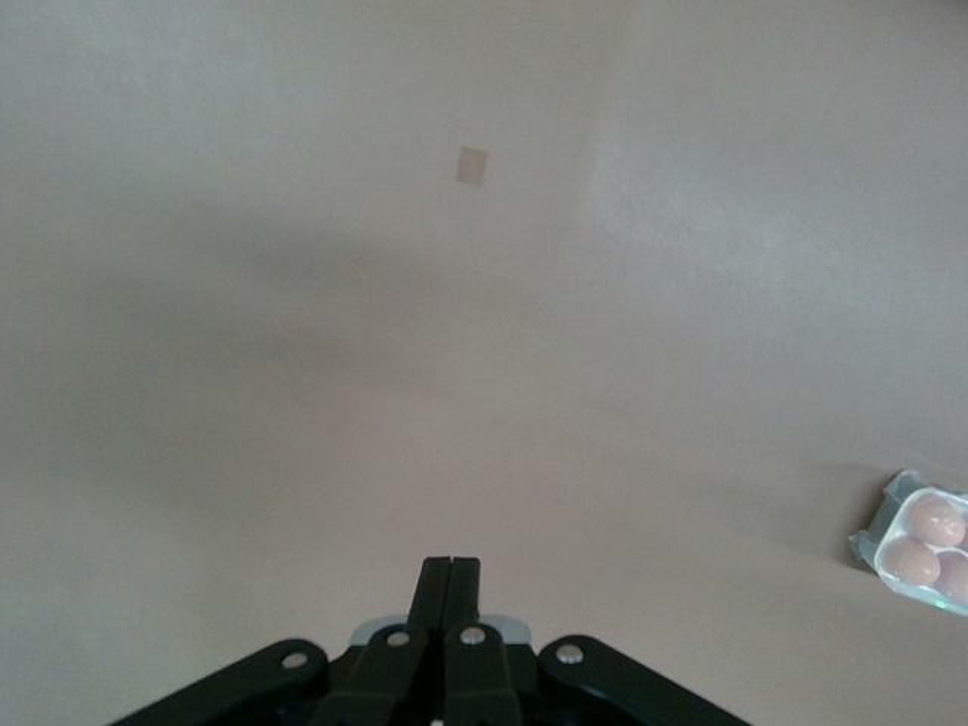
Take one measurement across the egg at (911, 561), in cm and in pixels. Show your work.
Actual size ≈ 3.7 cm
Edges: (901, 580), (922, 545)
Apparent size = √((922 − 901)² + (580 − 545)²) = 41 px
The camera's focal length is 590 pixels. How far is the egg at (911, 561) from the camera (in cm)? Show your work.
Depth = focal length × actual size / apparent size = 590 × 3.7 / 41 = 53.2 cm
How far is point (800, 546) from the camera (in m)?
0.585
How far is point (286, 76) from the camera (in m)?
0.495
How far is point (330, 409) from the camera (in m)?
0.565
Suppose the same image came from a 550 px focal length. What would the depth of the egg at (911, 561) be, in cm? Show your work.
Depth = focal length × actual size / apparent size = 550 × 3.7 / 41 = 49.6 cm
